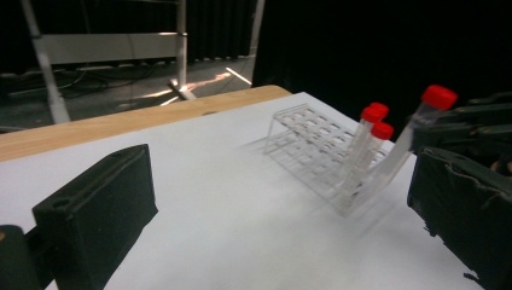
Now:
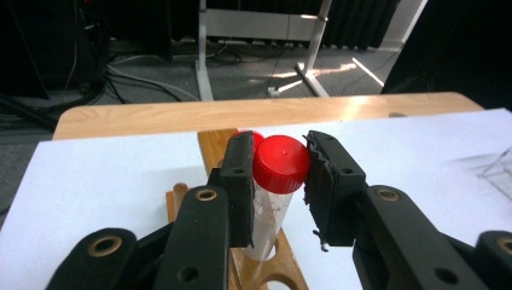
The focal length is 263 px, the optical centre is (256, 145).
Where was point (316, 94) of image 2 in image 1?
hidden
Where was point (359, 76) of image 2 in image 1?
[234, 84]
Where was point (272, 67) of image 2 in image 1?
[144, 87]
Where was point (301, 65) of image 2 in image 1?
[174, 82]
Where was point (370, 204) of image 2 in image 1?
on the gripper
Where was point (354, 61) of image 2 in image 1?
[228, 70]
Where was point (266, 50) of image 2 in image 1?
[136, 71]
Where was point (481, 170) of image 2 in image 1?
[264, 148]
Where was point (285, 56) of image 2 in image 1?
[158, 74]
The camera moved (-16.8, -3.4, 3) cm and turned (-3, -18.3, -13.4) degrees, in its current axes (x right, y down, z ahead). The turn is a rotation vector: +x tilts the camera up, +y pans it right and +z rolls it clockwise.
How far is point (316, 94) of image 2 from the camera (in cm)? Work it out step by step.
Same point in image 1: hidden, so can't triangulate
Depth ≈ 166.1 cm
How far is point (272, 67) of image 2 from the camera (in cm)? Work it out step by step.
Same point in image 1: (144, 87)
Lens distortion: small
Without the rotation = (144, 87) rotated by (3, 18.3, 13.4) degrees = (249, 63)
Shift in x = 249 - 272 = -23 px
Pixels from centre = 249 - 256 = -7 px
Depth = (focal length · move right - pixels from centre · move ahead) / shift = (263 · (-16.8) - (-7) · 3) / (-23) = (-4418.4 - (-21)) / (-23) = -4397.4 / (-23) = 191.2 cm
